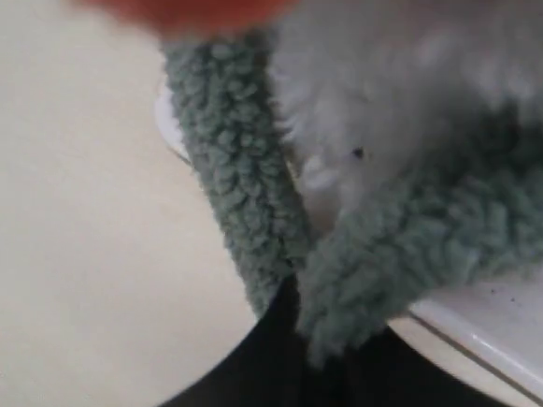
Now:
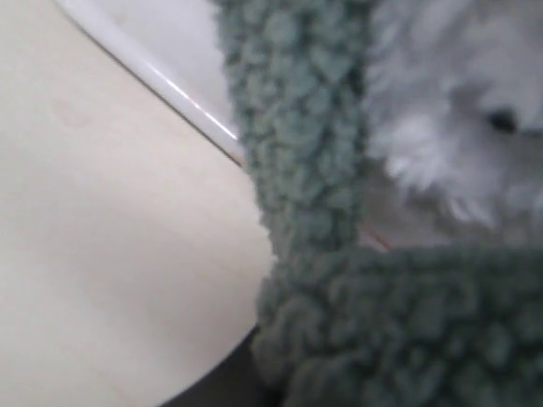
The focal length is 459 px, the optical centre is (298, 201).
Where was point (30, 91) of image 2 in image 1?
[142, 200]
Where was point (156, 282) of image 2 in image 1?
[228, 327]
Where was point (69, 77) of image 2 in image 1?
[167, 186]
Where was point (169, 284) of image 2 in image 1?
[238, 329]
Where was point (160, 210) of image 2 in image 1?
[229, 272]
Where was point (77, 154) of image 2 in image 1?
[172, 238]
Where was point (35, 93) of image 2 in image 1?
[145, 200]
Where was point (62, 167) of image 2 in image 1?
[162, 249]
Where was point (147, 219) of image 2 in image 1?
[220, 279]
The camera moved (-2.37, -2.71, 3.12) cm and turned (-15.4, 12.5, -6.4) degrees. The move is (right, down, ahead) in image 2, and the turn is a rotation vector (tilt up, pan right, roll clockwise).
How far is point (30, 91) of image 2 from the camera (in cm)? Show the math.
Match in image 1: (142, 200)
Lens distortion: small
Corrected for the turn = (142, 200) rotated by (15.4, -12.5, 6.4) degrees = (17, 39)
Disparity in y = 39 - 91 = -52 px
Pixels from centre = 39 - 201 = -162 px
Depth = (focal length · move down - pixels from centre · move ahead) / disparity = (459 · (-2.71) - (-162) · 3.12) / (-52) = (-1243.89 - (-505.44)) / (-52) = -738.45 / (-52) = 14.2 cm
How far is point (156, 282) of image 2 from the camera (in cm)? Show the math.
Match in image 1: (228, 327)
Lens distortion: small
Corrected for the turn = (228, 327) rotated by (15.4, -12.5, 6.4) degrees = (117, 190)
Disparity in y = 190 - 282 = -92 px
Pixels from centre = 190 - 201 = -11 px
Depth = (focal length · move down - pixels from centre · move ahead) / disparity = (459 · (-2.71) - (-11) · 3.12) / (-92) = (-1243.89 - (-34.32)) / (-92) = -1209.57 / (-92) = 13.1 cm
